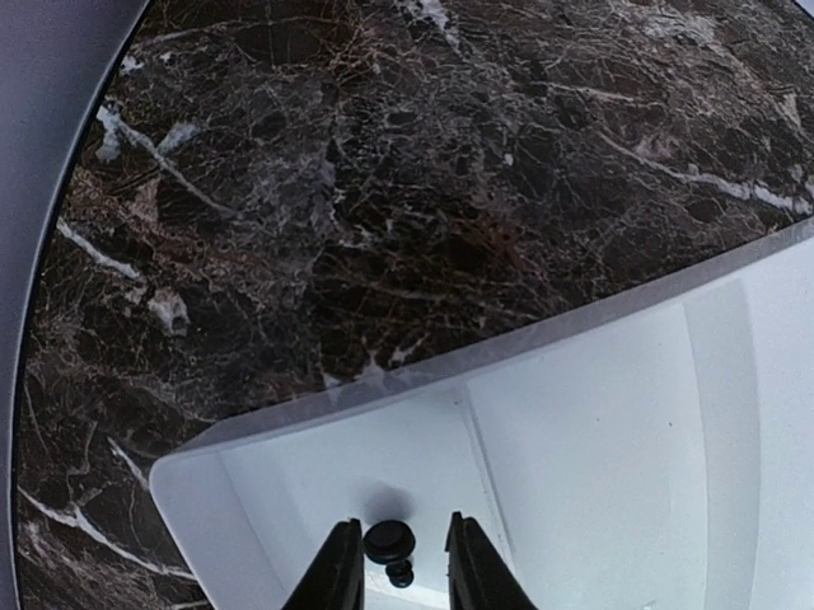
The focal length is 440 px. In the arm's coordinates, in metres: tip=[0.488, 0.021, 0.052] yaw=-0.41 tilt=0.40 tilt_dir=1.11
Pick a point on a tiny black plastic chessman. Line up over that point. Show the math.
Tiny black plastic chessman: at (388, 540)
Where the gripper would land: (403, 484)
Gap right in the picture ≈ -0.005 m
Gap up in the picture ≈ -0.017 m
Picture right, in the arm's axes = (cos(yaw), sin(yaw)) = (cos(-0.41), sin(-0.41)) = (0.917, -0.399)
Picture up, in the arm's axes = (-sin(yaw), cos(yaw)) = (0.399, 0.917)
Move = gap right × picture right + gap up × picture up = -0.005 × (0.917, -0.399) + (-0.017) × (0.399, 0.917) = (-0.011, -0.014) m
New position = tip + move = (0.488, 0.021) + (-0.011, -0.014) = (0.477, 0.007) m
Length of the move = √((-0.011)² + (-0.014)²) = 0.018 m
Lined up already (within 0.02 m)? 0.018 < 0.02, so yes
